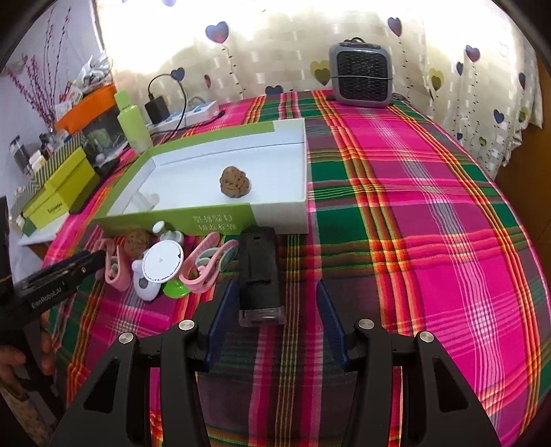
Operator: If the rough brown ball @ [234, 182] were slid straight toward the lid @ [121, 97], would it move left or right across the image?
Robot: left
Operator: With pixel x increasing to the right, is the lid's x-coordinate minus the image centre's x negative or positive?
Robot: negative
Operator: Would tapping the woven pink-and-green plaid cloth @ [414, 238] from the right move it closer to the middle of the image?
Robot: yes
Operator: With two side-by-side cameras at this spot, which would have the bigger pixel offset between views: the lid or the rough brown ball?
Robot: the rough brown ball
